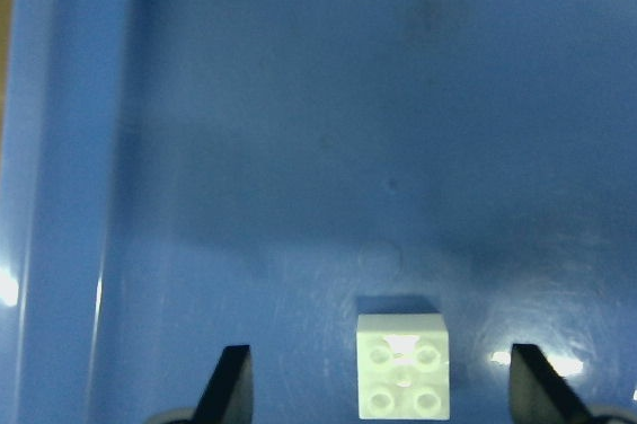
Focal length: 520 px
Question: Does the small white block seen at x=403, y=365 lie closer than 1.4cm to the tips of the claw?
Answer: nope

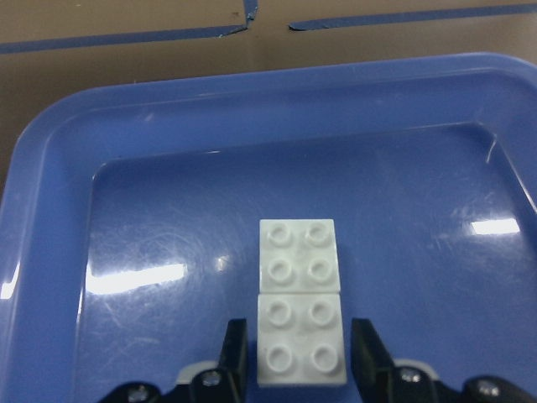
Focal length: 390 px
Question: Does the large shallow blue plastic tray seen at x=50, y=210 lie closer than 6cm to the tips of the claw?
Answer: nope

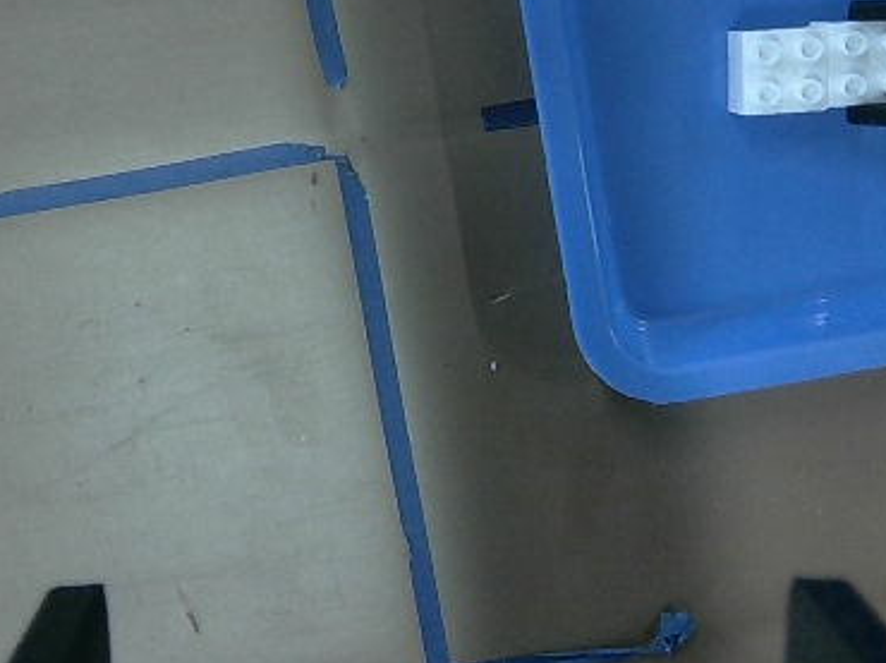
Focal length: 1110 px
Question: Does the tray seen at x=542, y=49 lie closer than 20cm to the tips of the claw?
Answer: nope

